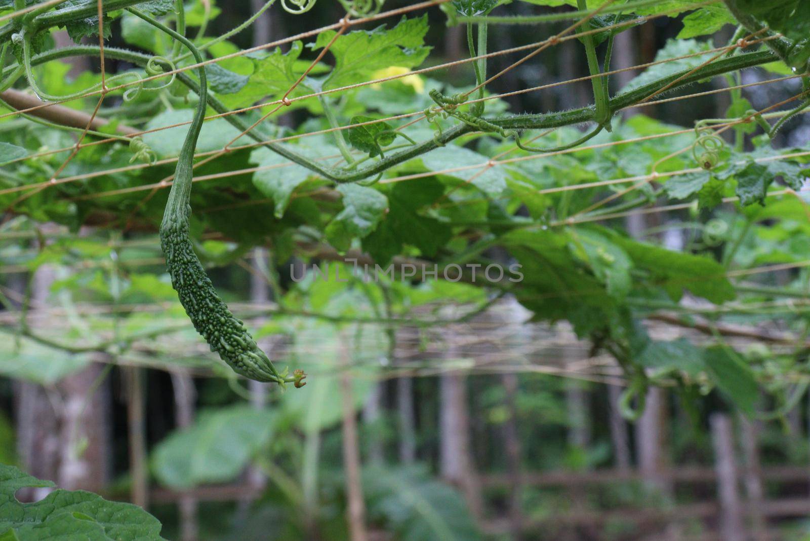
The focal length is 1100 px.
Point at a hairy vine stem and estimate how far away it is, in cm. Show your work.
Pixel: (444, 136)
Edges: (7, 79), (778, 57)
Apparent span = √((778 - 7)² + (79 - 57)²) = 771 px
Actual span ≈ 50.2 cm
Distance = focal length × actual span / apparent span = 1100 × 50.2 / 771 = 71.6 cm
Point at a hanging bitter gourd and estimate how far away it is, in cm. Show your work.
Pixel: (191, 267)
Edges: (139, 11), (237, 371)
Apparent span = √((237 - 139)² + (371 - 11)²) = 373 px
Actual span ≈ 21.1 cm
Distance = focal length × actual span / apparent span = 1100 × 21.1 / 373 = 62.2 cm
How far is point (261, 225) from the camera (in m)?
1.042
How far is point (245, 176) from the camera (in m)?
0.976
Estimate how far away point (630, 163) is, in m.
1.038
